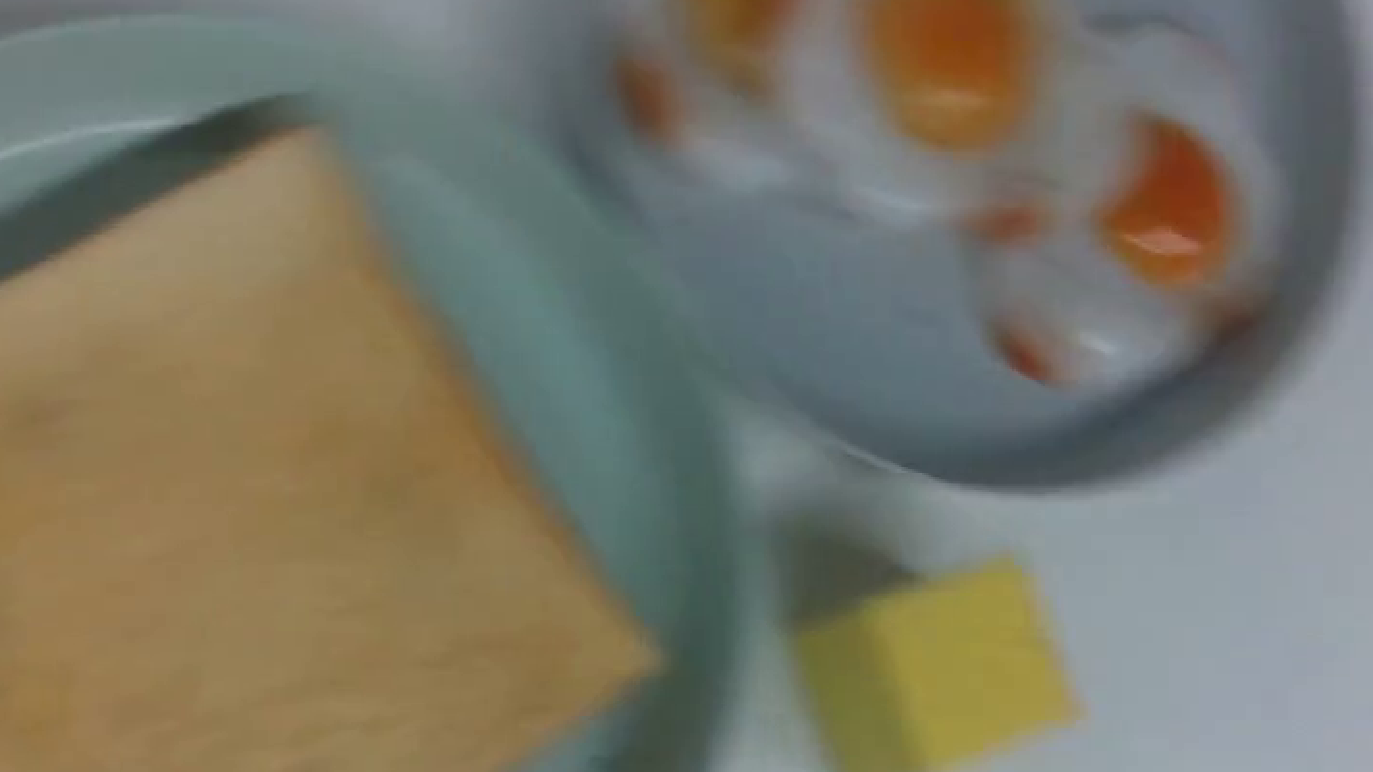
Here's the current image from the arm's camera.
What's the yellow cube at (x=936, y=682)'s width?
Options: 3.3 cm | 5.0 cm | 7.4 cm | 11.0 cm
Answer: 3.3 cm
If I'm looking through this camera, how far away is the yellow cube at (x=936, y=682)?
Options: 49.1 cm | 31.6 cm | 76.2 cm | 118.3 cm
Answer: 31.6 cm
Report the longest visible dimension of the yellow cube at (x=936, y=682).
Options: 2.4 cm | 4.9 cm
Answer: 4.9 cm
